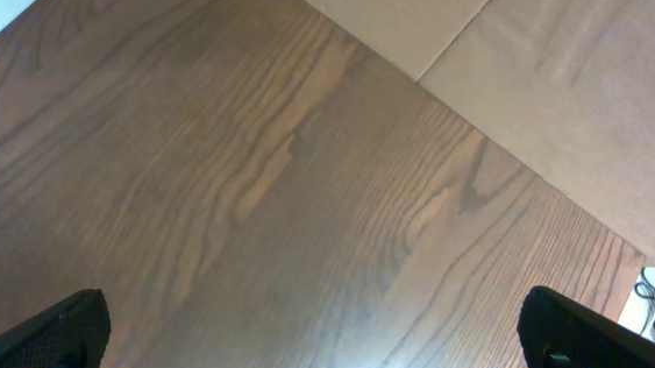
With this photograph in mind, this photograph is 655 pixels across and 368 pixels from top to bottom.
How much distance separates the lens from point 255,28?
46.9 cm

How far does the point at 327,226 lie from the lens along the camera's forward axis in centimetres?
44.1

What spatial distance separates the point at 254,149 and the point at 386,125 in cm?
16.7

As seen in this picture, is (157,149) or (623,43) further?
(157,149)

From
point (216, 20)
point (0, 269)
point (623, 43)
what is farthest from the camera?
point (216, 20)

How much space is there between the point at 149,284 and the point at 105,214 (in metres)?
0.090

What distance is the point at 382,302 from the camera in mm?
436

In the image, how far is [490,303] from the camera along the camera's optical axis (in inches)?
18.04

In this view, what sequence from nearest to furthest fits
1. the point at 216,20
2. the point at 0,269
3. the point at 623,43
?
the point at 623,43, the point at 0,269, the point at 216,20

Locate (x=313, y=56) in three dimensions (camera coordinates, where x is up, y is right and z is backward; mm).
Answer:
(161, -18, -476)

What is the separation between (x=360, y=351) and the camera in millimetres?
422

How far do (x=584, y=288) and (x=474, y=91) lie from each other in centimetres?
28.9

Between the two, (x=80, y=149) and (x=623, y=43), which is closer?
(x=623, y=43)

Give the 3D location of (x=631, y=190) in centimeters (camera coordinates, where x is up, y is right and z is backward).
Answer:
(-0.7, 33.6, -42.4)

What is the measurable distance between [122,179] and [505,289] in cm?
46.7

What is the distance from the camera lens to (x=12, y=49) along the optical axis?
0.414 m

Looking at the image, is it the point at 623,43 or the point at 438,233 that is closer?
the point at 623,43

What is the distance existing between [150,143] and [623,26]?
0.451m

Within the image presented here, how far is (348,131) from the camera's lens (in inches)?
18.34

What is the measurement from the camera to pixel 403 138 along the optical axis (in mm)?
477

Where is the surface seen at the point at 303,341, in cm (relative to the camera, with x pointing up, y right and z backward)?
(-17.3, -2.7, -41.3)

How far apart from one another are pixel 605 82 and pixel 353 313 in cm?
33.2

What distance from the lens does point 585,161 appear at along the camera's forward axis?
42.8cm
